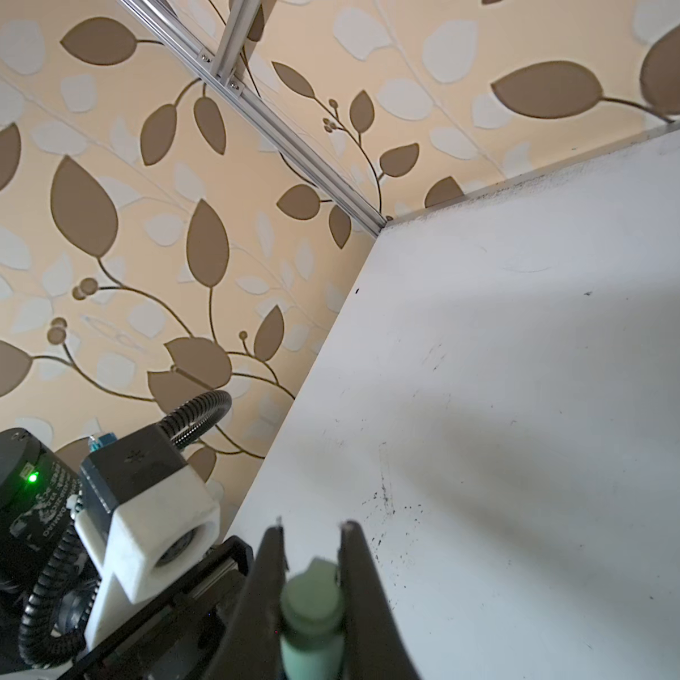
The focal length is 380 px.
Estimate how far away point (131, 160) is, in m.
0.68
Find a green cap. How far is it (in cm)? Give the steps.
Location: (313, 605)
Opposite edges: (280, 604), (341, 592)
Span in the image = √((341 - 280)² + (604 - 592)²) = 62 px
True span ≈ 1.2 cm
Depth = focal length × true span / span in the image = 380 × 1.2 / 62 = 7.4 cm
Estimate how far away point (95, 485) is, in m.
0.14
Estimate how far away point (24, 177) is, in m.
0.62
